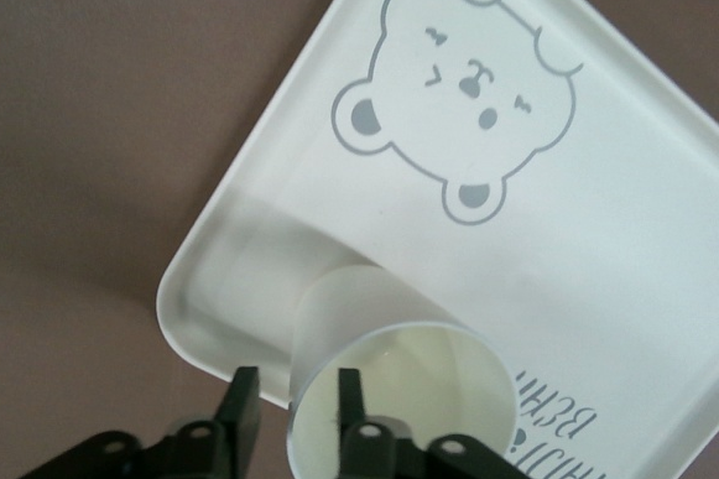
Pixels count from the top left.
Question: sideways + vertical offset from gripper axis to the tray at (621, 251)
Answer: Right 16.0 centimeters, up 4.5 centimeters

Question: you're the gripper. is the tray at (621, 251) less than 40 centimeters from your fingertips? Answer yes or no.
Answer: Yes

